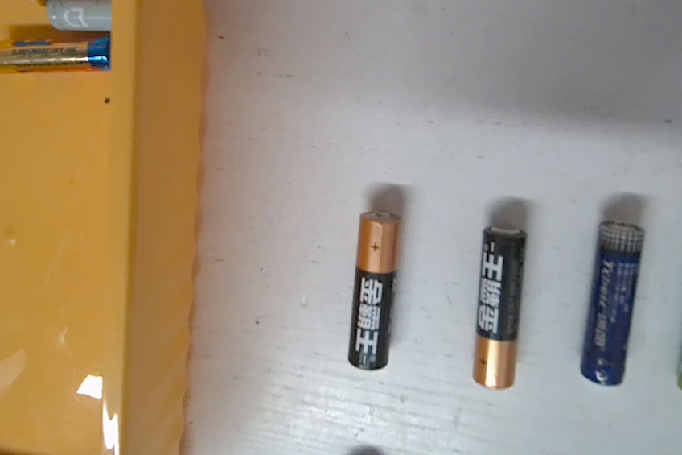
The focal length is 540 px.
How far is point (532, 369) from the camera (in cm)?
18.4
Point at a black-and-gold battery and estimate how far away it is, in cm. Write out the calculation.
Pixel: (380, 225)
Opposite edges: (367, 370), (380, 211)
Apparent size = √((380 - 367)² + (370 - 211)²) = 160 px
Physical size ≈ 4.9 cm
Depth = focal length · physical size / apparent size = 540 · 4.9 / 160 = 16.5 cm
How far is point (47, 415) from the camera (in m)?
0.206
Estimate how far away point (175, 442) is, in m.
0.185
